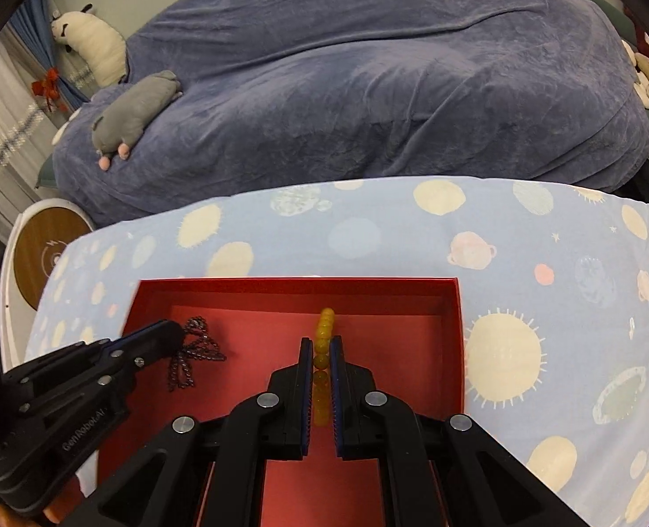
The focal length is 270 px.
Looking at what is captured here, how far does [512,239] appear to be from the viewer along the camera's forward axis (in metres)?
0.186

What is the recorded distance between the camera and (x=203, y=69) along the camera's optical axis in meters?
0.859

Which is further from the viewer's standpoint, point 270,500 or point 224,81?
point 224,81

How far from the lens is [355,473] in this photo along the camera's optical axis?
129 millimetres

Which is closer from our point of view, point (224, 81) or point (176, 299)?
point (176, 299)

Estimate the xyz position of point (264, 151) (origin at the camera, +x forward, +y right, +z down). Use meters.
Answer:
(0.651, -0.152, -0.288)

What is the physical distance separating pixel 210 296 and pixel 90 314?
25.7 cm

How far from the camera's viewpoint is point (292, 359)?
180mm

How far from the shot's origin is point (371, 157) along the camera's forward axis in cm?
65.7

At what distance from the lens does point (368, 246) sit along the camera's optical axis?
0.714 ft

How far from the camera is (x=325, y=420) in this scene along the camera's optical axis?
136mm

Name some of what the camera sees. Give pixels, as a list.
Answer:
- dark bead bracelet (195,354)

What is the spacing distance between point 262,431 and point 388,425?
0.034 metres

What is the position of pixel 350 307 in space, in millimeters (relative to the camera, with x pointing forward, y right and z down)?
(178, 17, 29)

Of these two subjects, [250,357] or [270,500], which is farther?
[250,357]

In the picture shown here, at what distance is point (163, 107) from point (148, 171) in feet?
1.073

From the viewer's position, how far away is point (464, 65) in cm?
48.4

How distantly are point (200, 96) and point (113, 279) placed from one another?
0.790m
